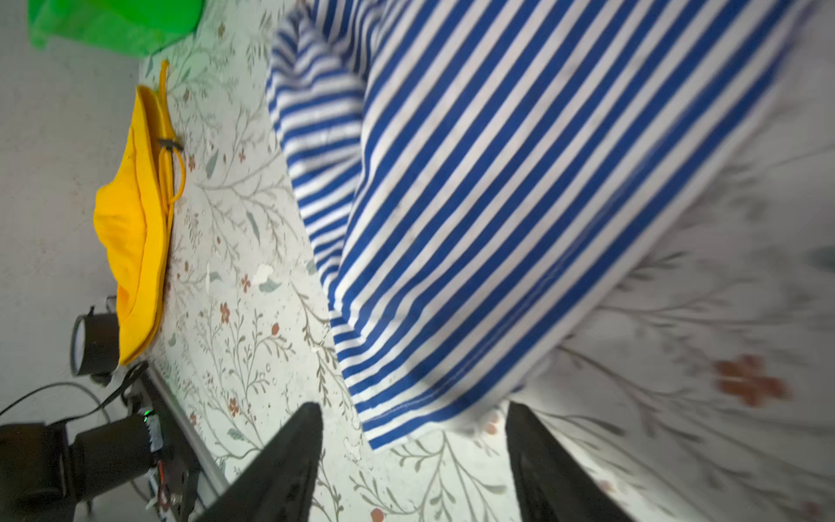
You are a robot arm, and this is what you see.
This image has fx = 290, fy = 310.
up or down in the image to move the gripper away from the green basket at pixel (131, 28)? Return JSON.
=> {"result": "down"}
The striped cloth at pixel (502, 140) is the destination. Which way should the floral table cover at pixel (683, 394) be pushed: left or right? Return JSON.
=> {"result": "left"}
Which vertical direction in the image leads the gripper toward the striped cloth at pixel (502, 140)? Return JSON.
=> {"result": "up"}
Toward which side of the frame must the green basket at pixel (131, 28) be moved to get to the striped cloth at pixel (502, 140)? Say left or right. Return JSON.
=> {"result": "right"}
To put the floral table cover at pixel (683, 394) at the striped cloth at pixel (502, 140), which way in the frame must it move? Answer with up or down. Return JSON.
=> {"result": "up"}
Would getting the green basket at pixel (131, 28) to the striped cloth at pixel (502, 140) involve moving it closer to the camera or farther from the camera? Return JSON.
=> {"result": "closer"}
